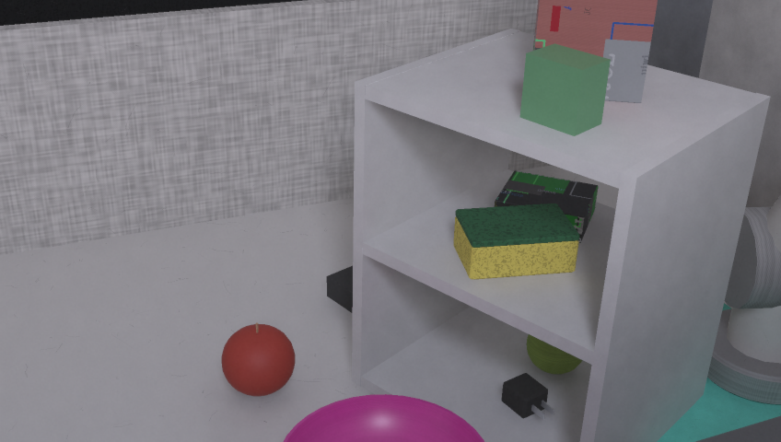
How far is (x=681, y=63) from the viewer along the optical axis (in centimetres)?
382.5

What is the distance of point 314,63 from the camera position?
1.26 meters

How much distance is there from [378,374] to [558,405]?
18.4cm

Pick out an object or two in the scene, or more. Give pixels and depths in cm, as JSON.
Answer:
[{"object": "plug", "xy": [526, 396], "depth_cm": 92.1}, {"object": "sponge", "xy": [515, 240], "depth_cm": 84.2}]

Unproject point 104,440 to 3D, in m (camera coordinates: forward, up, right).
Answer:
(0.908, -0.208, -0.271)

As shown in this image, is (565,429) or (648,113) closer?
(648,113)

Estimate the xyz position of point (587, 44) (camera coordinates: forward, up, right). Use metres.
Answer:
(0.798, 0.147, 0.164)

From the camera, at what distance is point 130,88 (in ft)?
3.86

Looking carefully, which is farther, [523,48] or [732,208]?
[523,48]

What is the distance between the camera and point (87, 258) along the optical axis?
1.21m

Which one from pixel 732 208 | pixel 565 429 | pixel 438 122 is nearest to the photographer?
pixel 438 122

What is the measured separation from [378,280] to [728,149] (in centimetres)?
35.0

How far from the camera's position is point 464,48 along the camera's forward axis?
3.068 ft

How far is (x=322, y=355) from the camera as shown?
1037mm

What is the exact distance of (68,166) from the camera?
3.903 feet

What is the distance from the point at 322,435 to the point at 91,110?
0.53m

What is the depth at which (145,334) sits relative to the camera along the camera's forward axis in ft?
3.49

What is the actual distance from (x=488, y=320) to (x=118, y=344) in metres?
0.41
